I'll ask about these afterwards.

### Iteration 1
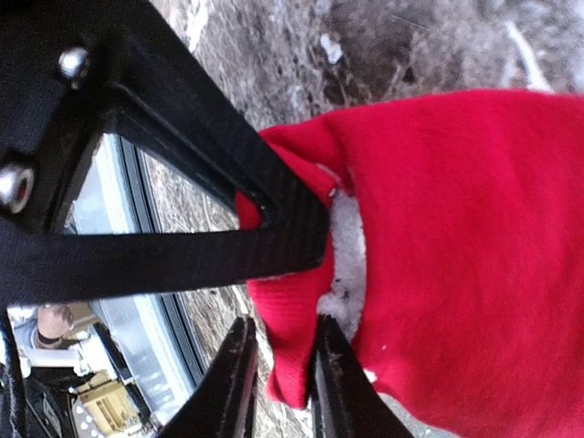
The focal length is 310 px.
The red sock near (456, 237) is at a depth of 53mm.
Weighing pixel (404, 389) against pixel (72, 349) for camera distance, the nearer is pixel (404, 389).

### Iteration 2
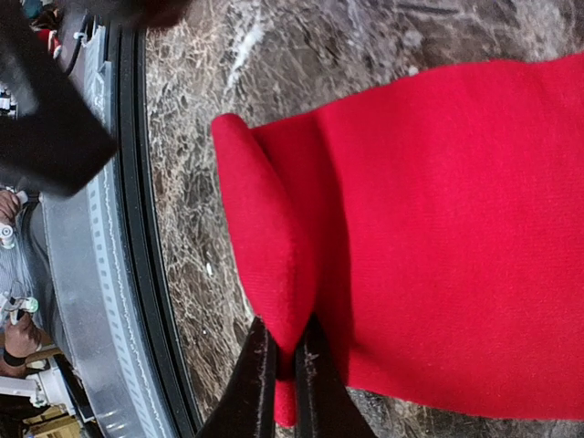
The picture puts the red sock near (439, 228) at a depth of 58mm.
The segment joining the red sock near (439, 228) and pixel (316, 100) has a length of 51mm.

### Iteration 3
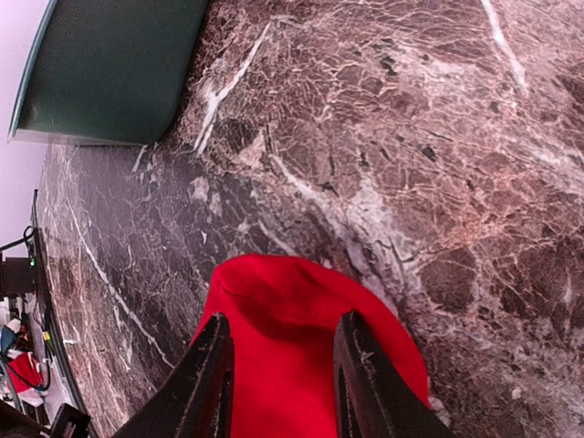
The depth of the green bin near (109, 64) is 115mm.
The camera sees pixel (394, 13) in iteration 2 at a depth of 67mm.
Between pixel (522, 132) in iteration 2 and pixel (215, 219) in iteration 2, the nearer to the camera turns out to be pixel (522, 132) in iteration 2.
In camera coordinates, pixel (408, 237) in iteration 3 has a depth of 83mm.
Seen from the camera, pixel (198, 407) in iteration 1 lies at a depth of 45mm.
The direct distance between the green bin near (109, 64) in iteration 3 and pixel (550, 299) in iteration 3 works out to 181mm.
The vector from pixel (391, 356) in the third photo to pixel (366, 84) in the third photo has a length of 84mm.
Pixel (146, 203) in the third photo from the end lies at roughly 188mm from the camera.
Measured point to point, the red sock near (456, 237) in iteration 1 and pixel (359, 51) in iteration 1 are 45mm apart.
